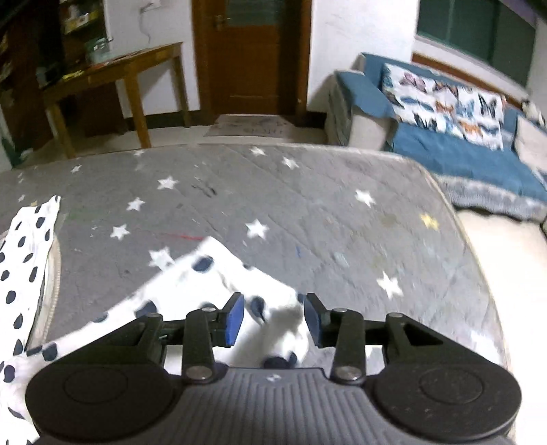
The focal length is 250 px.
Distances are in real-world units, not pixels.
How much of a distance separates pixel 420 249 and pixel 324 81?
5.994 feet

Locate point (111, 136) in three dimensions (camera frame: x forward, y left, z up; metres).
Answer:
(1.939, 1.570, 0.972)

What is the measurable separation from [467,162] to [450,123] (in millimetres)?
424

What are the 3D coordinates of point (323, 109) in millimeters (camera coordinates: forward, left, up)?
(1770, -388, 997)

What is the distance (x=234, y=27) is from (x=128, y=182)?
1.98 meters

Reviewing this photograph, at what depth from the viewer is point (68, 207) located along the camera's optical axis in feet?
0.87

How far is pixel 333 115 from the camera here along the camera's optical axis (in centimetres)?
141.8

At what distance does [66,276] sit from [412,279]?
1.102 ft

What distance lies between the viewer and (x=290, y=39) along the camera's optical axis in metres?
1.53

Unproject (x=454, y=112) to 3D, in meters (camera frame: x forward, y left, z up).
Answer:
(1.294, -1.289, 0.885)

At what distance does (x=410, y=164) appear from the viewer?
32.9 cm

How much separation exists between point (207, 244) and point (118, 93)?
2.35m

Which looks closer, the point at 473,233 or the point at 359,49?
the point at 473,233

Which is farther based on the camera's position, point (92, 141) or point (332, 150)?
point (92, 141)

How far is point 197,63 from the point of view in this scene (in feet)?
5.10

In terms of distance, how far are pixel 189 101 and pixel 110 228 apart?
197.7 centimetres

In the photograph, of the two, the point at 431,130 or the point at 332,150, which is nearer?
the point at 332,150

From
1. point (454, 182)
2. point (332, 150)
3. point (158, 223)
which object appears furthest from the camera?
point (454, 182)

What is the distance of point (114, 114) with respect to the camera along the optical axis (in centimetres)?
182.3

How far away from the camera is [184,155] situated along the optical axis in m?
0.33

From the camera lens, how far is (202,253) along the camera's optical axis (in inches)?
8.33

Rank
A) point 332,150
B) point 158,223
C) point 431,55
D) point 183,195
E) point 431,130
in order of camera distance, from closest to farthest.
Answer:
point 158,223
point 183,195
point 332,150
point 431,130
point 431,55

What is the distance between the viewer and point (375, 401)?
0.04 metres
